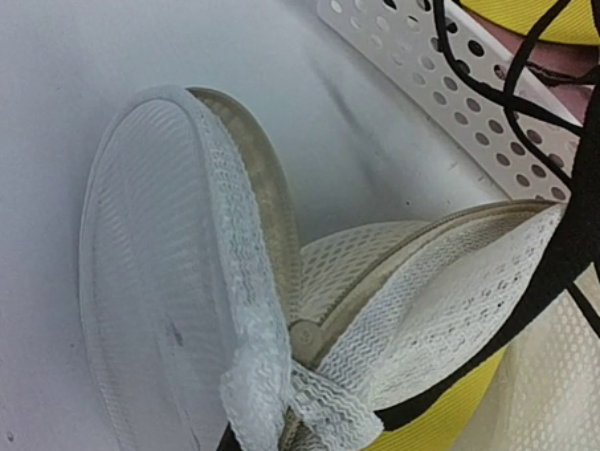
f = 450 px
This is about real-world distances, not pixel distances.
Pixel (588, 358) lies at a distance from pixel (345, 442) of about 147 mm.
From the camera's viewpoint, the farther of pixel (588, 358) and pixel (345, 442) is pixel (588, 358).
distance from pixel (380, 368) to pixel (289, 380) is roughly 22 mm
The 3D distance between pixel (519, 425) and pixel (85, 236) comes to 223 mm.
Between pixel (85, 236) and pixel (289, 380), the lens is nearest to pixel (289, 380).
